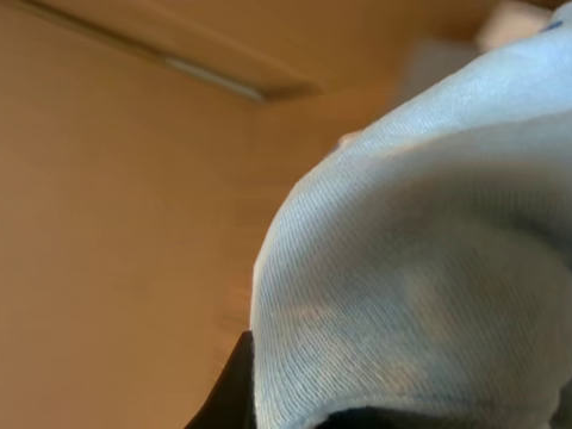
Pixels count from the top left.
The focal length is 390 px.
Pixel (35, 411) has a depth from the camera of 34.7 centimetres.
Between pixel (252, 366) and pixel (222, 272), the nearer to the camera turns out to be pixel (252, 366).
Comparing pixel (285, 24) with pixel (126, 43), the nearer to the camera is pixel (285, 24).
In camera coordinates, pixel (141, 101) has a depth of 39.6 centimetres.
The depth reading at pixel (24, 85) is 32.6 centimetres.
